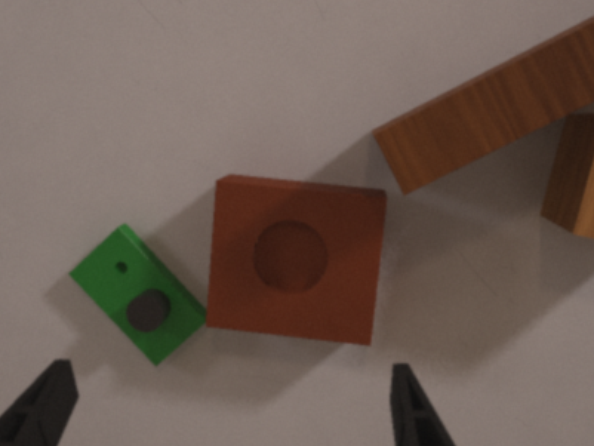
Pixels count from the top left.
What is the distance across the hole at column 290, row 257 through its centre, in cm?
about 4 cm

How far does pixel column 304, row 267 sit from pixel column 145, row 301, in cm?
about 10 cm

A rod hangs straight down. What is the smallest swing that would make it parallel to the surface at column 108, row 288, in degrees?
about 90°

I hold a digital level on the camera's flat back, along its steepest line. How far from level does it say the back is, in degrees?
about 11°

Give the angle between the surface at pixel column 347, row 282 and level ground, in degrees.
about 0°

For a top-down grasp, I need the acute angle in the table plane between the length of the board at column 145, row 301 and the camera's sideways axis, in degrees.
about 47°

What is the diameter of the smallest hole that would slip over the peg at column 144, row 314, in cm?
about 2 cm

